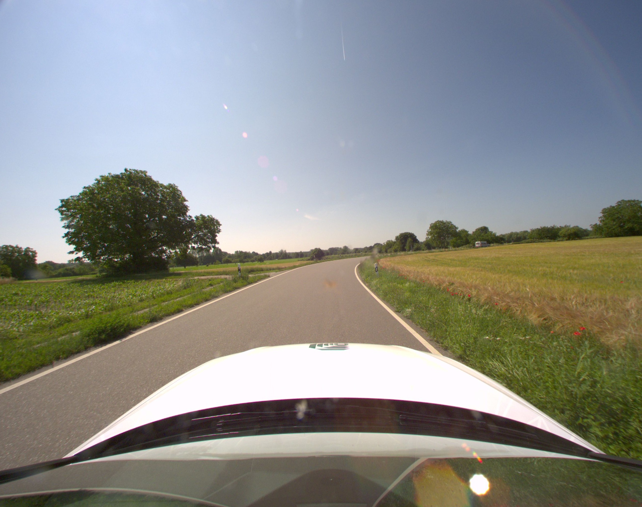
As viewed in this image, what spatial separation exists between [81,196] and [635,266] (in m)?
47.0

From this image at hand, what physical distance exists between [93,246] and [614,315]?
41122 millimetres

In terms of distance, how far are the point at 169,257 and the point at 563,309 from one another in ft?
140

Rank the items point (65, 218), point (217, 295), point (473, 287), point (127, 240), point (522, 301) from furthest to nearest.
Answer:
point (65, 218), point (127, 240), point (217, 295), point (473, 287), point (522, 301)

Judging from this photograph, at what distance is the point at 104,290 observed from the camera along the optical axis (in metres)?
19.4

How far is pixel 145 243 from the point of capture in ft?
104

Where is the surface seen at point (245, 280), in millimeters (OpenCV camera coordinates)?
(-4163, 1441, 12553)

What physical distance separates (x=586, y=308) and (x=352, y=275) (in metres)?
12.1

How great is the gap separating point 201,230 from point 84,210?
12.5 m

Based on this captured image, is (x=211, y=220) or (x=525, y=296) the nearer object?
(x=525, y=296)

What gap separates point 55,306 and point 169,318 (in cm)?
1444

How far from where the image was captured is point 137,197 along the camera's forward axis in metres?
29.0

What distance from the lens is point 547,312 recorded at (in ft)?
14.2

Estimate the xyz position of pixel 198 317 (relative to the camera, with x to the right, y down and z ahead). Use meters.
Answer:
(-3.14, 1.60, 5.94)

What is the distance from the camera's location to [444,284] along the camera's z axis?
27.3ft

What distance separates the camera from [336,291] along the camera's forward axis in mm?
9749

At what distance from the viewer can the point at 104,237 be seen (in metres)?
28.5

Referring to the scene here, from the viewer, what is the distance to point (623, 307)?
15.6 ft

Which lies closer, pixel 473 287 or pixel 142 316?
pixel 142 316

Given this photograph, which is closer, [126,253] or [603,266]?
[603,266]

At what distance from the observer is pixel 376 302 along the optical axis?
743 cm

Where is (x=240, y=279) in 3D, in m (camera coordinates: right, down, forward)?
(-4.52, 1.43, 12.79)

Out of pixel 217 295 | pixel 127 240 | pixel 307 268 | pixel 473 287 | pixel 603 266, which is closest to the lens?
pixel 473 287
